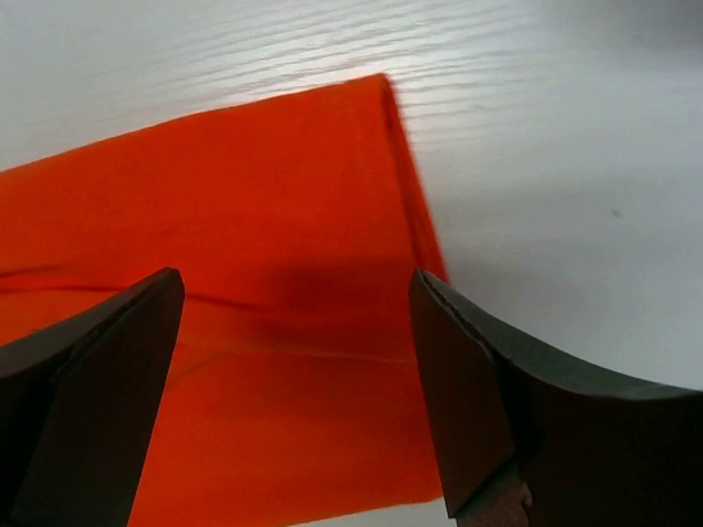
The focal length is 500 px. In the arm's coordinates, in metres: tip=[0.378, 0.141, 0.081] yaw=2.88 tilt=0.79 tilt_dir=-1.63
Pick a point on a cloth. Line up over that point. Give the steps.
Cloth: at (282, 203)
Going straight down, the gripper lands at: (332, 248)
Error right in the picture ≈ -0.021 m
Error up in the picture ≈ 0.019 m
Picture right, in the arm's axes = (cos(yaw), sin(yaw)) = (cos(2.88), sin(2.88)) = (-0.966, 0.259)
Picture up, in the arm's axes = (-sin(yaw), cos(yaw)) = (-0.259, -0.966)
Move = error right · picture right + error up · picture up = -0.021 · (-0.966, 0.259) + 0.019 · (-0.259, -0.966) = (0.015, -0.024) m
Target = tip + move = (0.378, 0.141) + (0.015, -0.024) = (0.393, 0.117) m
Length of the move = √(0.015² + (-0.024)²) = 0.028 m
Lined up already (within 0.02 m)? 0.028 ≥ 0.02, so no
